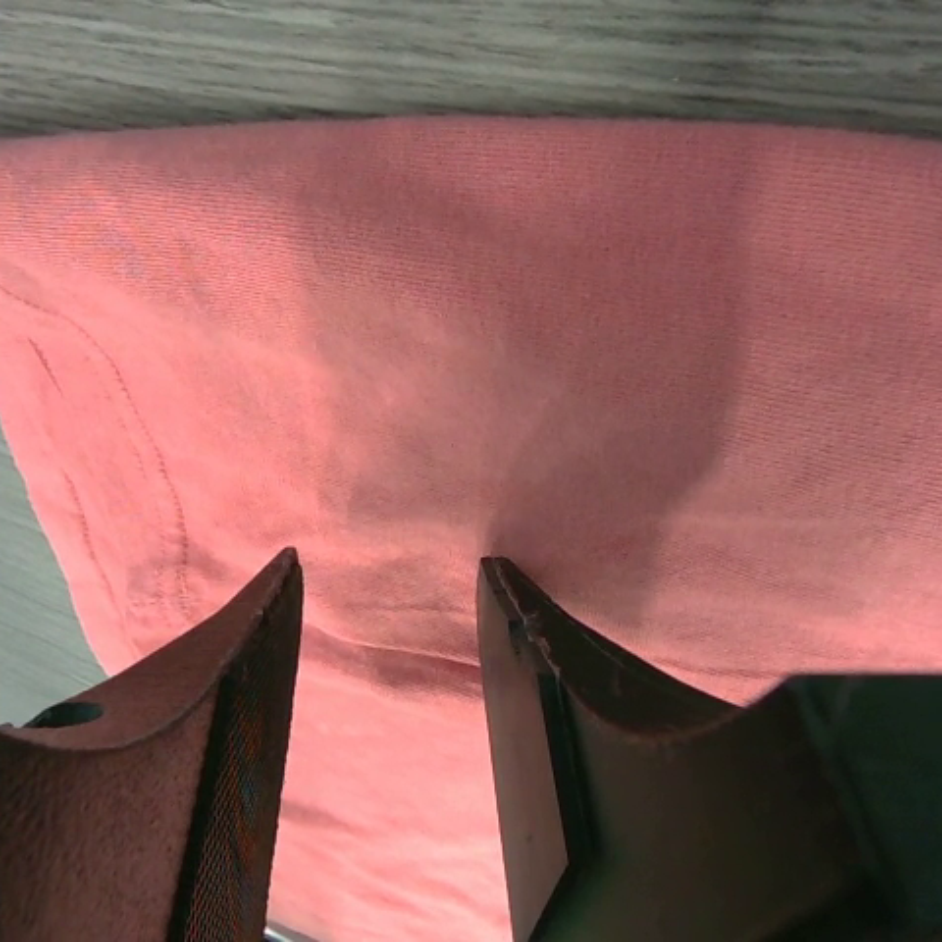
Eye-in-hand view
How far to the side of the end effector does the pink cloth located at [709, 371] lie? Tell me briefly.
Maybe 4.2 cm to the right.
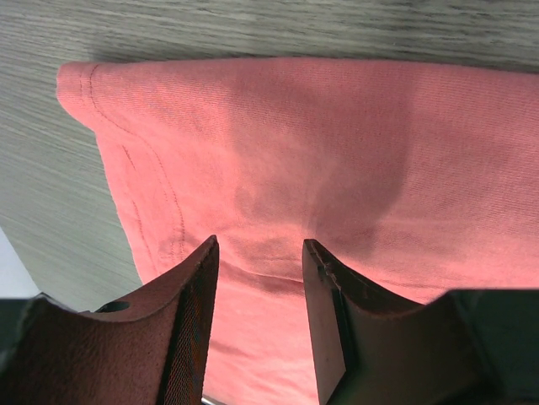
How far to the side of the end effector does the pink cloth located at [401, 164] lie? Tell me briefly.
Maybe 4.7 cm to the right.
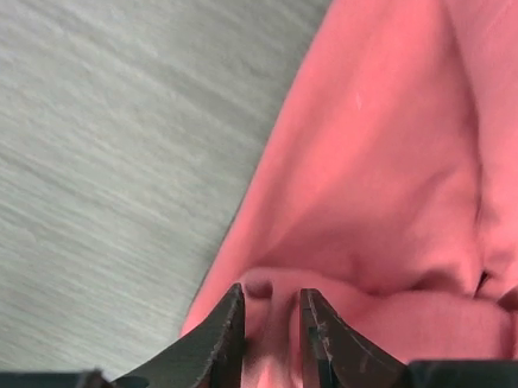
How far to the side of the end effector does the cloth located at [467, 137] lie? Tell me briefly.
Maybe 7.1 cm to the right.
